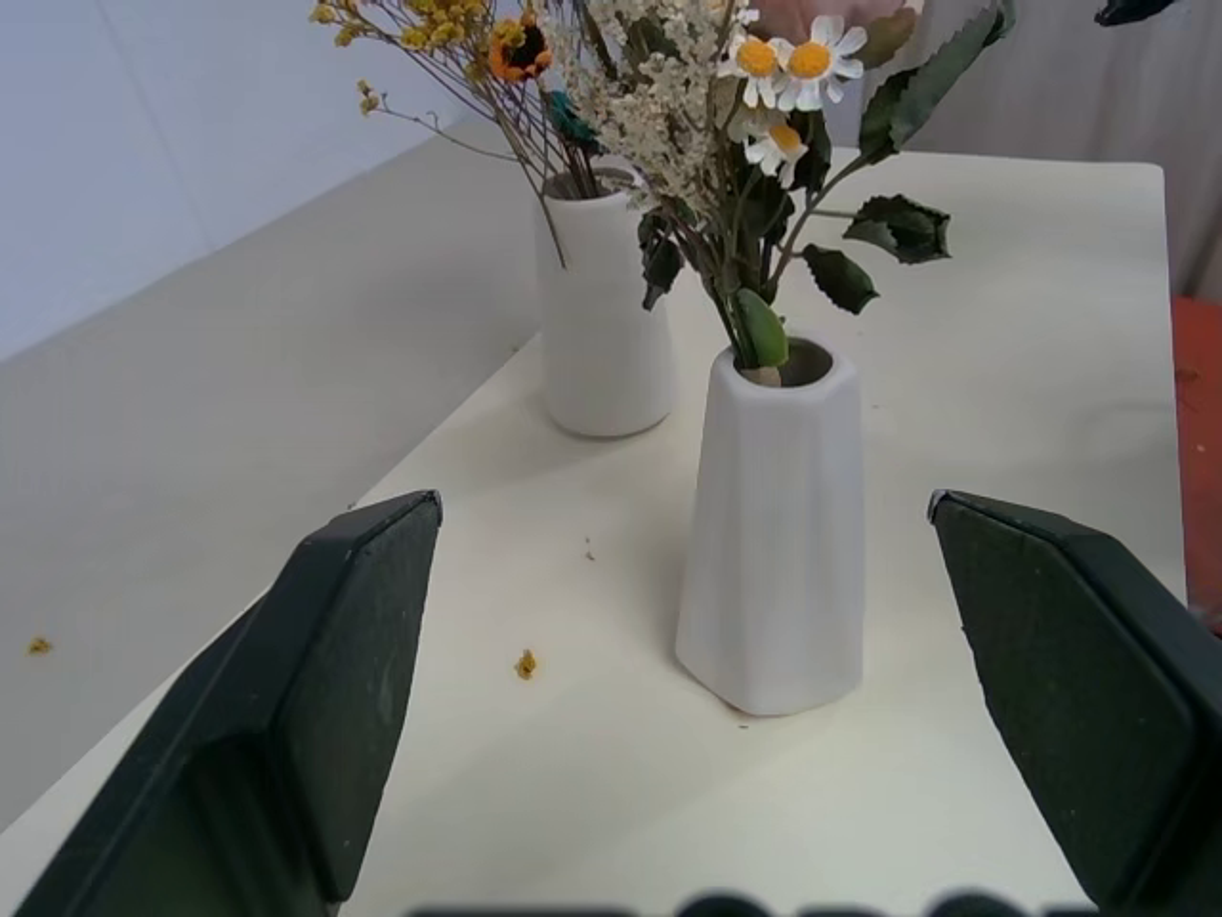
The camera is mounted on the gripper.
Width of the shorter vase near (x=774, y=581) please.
Roughly 5.7 cm.
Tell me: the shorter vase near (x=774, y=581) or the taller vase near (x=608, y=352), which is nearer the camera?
The shorter vase is nearer.
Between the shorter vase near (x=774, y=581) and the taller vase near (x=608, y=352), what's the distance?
I'd say 19.0 cm.
